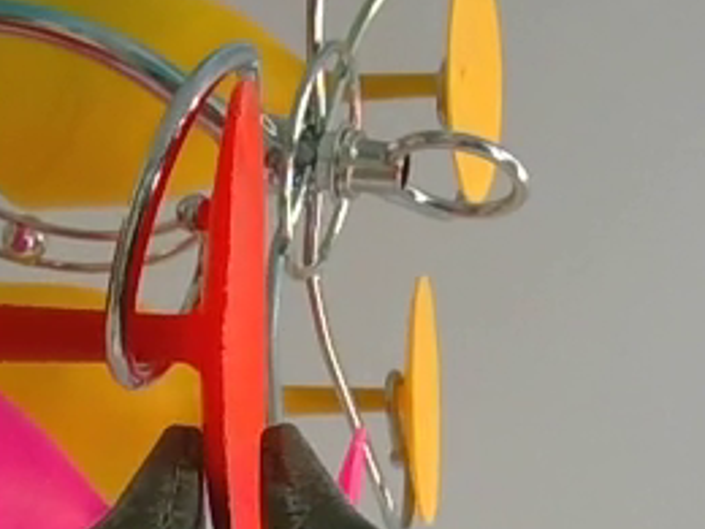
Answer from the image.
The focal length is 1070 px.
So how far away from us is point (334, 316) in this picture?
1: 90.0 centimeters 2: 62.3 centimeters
2
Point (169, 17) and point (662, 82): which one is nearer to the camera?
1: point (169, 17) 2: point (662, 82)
1
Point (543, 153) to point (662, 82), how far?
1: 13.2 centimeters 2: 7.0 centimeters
2
